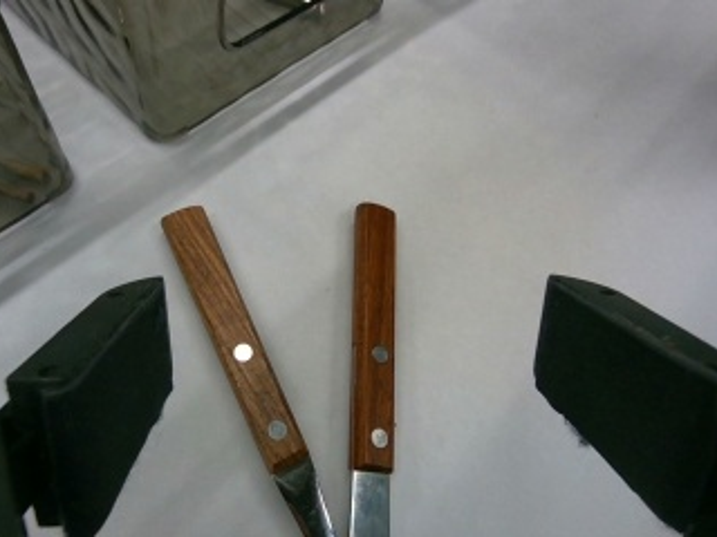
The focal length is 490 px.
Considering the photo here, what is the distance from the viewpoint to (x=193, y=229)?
17.2cm

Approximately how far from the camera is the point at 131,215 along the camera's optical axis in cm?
18.0

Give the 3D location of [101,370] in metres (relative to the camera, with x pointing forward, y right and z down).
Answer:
(0.068, -0.037, 0.015)

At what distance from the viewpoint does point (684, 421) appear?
0.071 m

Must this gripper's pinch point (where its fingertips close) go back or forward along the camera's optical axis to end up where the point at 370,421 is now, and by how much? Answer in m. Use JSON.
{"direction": "forward", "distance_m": 0.040}

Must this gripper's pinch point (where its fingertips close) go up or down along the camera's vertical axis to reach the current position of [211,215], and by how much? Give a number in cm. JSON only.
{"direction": "up", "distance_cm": 2.8}

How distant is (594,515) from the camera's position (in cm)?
16.9

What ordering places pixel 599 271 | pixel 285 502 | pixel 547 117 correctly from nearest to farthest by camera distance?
pixel 285 502 < pixel 599 271 < pixel 547 117

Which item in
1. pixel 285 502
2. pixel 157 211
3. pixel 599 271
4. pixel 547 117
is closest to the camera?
pixel 285 502

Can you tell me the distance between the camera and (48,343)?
6.8 cm

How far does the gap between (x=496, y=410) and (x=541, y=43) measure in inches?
8.32

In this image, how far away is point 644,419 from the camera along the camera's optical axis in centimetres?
7.7

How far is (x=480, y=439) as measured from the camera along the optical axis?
6.76 inches

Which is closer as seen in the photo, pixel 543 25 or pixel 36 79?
pixel 36 79

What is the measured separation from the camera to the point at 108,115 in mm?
198

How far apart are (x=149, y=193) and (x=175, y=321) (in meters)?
0.055

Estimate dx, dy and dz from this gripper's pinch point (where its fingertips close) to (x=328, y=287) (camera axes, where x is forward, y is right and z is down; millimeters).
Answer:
(71, -11, 0)

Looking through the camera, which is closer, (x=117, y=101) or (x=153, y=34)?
(x=153, y=34)

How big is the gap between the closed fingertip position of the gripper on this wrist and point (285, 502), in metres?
0.071

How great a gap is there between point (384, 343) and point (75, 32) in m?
0.167

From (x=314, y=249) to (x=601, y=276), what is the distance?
0.403ft

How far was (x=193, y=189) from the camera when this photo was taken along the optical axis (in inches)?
7.53

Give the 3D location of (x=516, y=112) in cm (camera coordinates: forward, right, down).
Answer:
(25.1, 7.8, -7.8)

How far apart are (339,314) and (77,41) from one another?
0.493ft

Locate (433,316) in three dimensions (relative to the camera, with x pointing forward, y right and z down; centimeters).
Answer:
(18.9, 2.8, 1.8)

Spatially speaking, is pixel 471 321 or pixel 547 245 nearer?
pixel 471 321

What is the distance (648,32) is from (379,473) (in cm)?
30.6
